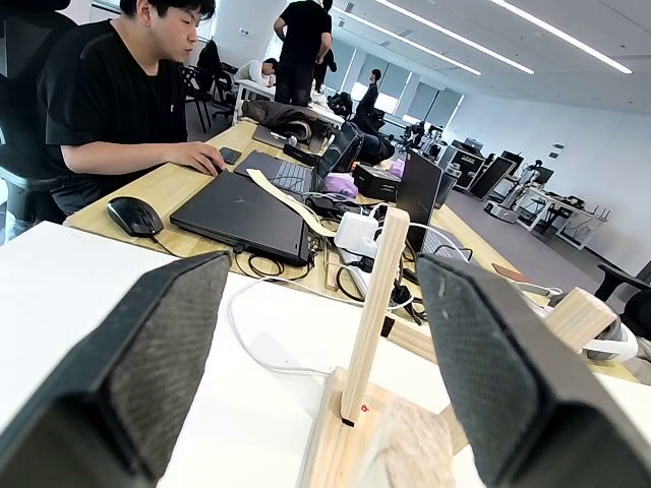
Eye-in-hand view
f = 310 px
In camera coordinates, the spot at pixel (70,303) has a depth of 0.364 m.
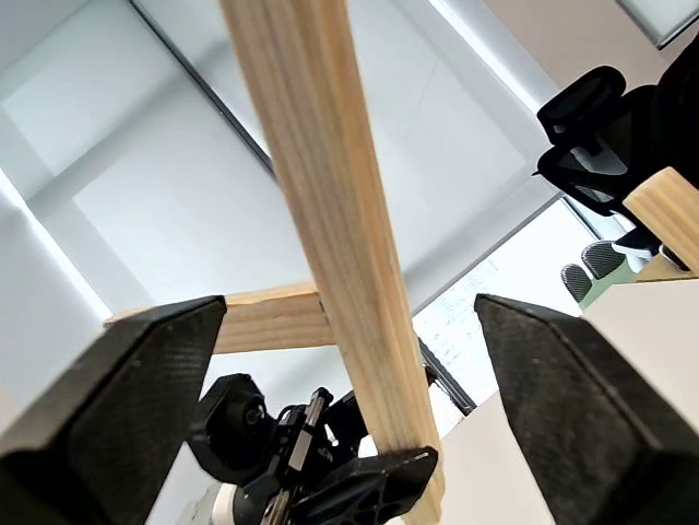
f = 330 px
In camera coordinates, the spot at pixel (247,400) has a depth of 0.173 m.
